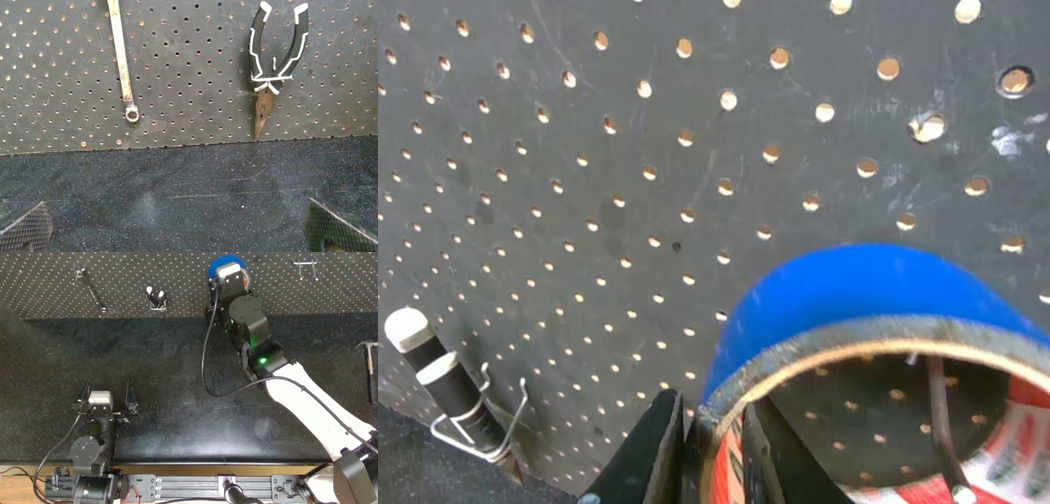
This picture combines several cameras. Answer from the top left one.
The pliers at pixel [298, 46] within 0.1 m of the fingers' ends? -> no
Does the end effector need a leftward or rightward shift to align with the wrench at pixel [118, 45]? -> Pretty sure it's left.
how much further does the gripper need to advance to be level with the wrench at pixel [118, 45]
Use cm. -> 24.6 cm forward.
